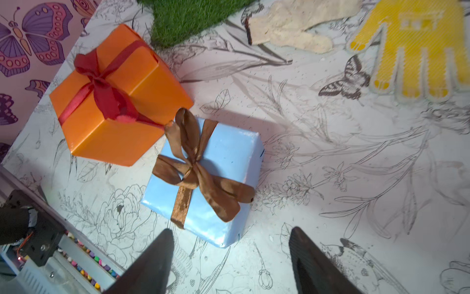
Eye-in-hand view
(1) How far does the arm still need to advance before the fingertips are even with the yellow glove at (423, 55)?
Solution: roughly 21.7 centimeters
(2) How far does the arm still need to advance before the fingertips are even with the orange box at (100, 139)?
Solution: roughly 16.5 centimeters
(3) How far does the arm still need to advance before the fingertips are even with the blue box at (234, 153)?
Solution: roughly 11.7 centimeters
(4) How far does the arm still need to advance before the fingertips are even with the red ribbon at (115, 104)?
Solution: roughly 15.2 centimeters
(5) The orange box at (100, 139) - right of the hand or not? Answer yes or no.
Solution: no
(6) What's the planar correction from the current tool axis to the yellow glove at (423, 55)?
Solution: right 28.8 centimeters and up 8.8 centimeters
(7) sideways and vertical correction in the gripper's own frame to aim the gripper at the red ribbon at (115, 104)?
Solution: left 15.4 centimeters and up 3.4 centimeters
